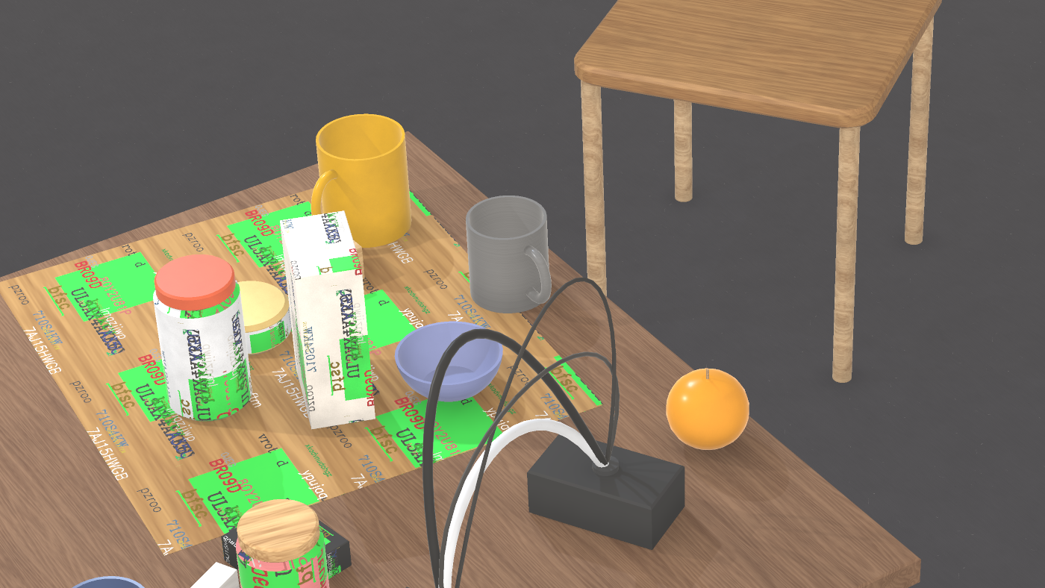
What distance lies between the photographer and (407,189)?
2.789 meters

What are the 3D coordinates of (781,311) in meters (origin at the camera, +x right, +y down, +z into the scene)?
(0.391, 0.026, 4.110)

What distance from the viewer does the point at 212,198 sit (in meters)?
4.436

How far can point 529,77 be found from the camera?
471.4 cm

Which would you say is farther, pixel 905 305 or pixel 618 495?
pixel 905 305

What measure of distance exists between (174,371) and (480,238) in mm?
328

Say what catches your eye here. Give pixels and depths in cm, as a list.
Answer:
- mug (508,254): 263.7 cm
- bowl (462,368): 259.8 cm

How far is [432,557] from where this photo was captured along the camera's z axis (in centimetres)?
215.6

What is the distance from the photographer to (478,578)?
2.354m

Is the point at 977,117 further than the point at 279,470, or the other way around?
the point at 977,117

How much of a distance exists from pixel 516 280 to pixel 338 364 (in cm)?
23.8

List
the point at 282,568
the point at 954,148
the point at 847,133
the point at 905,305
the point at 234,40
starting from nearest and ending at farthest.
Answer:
the point at 282,568 < the point at 847,133 < the point at 905,305 < the point at 954,148 < the point at 234,40

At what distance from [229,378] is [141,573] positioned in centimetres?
23.2

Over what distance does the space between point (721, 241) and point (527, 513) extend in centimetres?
189.5

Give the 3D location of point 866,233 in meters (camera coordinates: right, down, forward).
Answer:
(0.540, -0.094, 4.272)

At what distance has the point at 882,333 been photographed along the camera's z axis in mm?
4052

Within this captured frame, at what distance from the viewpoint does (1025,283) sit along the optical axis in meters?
4.144

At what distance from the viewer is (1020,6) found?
4.847 m
